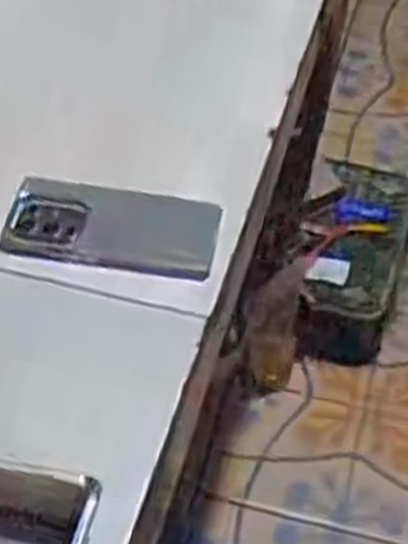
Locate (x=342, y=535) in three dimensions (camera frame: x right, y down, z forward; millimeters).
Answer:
(232, 442, 1622)

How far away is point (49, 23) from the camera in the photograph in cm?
125.3

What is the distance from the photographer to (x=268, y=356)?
187.3 cm

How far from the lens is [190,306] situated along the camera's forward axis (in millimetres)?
772

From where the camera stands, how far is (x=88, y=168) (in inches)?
61.97

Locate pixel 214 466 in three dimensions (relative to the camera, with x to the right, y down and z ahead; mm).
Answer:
(18, 321, 1611)

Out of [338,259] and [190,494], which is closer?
[190,494]

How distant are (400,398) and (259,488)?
1.193 ft

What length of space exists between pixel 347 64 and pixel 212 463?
1079 millimetres

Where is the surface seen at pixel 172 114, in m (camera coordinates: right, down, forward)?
(-0.047, -0.242, 1.523)

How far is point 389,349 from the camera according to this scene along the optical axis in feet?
6.56

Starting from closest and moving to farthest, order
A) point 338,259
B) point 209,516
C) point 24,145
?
point 24,145 < point 209,516 < point 338,259

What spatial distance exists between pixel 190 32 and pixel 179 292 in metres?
0.67

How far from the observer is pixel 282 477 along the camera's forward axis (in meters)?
1.65

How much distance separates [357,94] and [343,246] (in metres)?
0.54

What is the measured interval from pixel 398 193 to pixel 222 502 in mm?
811

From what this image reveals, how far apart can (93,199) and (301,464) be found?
1.00m

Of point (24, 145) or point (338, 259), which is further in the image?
point (338, 259)

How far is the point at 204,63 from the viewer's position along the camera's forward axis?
140.6cm

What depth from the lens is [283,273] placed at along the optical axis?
1899 millimetres

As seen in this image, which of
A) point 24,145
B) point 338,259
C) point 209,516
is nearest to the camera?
point 24,145

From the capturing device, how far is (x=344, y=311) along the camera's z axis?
1.97m
